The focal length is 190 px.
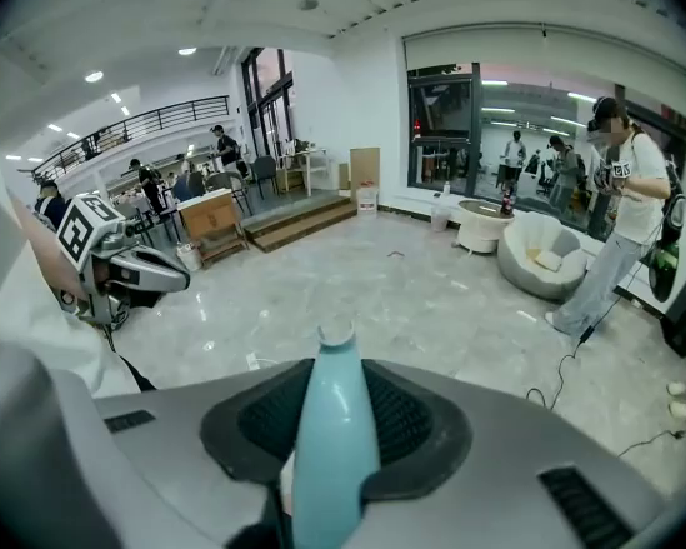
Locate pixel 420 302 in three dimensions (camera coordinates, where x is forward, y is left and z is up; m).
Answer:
(1.297, -0.552, -0.199)

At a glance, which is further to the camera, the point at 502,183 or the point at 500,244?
the point at 502,183

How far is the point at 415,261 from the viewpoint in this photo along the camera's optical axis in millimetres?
1694

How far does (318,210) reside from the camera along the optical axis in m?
2.695

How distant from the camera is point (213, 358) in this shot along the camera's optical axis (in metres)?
1.018

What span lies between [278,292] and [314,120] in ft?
10.846

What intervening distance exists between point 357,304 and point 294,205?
2.096 metres

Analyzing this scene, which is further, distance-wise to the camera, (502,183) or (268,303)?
(502,183)

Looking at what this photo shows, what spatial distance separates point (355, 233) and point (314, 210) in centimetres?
79.7

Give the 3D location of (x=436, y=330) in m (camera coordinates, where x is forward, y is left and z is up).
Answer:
(1.089, -0.580, -0.351)

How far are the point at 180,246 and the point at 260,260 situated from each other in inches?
39.19

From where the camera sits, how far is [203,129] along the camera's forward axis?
447.8cm

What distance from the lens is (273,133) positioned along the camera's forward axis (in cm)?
430.1

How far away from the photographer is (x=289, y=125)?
12.270ft

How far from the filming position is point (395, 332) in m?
1.121

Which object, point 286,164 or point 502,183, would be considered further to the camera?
point 286,164

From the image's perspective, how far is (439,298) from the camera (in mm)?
1304

